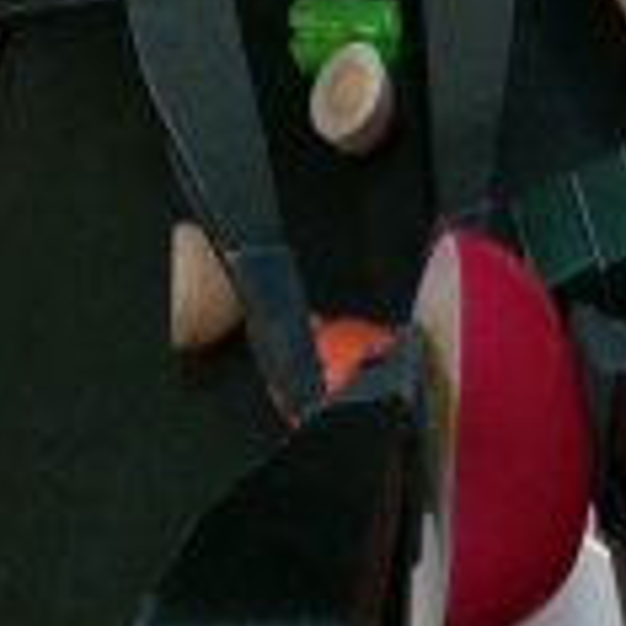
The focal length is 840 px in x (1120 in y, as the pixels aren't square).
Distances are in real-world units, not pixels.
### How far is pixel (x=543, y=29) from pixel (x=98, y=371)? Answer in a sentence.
Pixel (x=98, y=371) lies at a distance from pixel (x=543, y=29) of about 9.2 in.

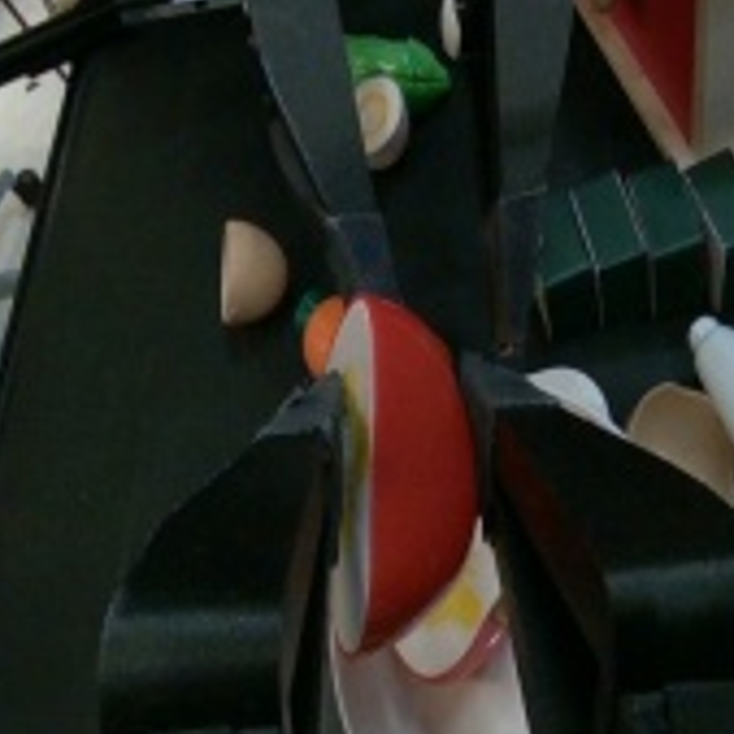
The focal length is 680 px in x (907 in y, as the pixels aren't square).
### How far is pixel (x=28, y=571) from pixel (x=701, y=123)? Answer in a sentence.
Pixel (x=701, y=123) lies at a distance from pixel (x=28, y=571) of about 13.8 in.

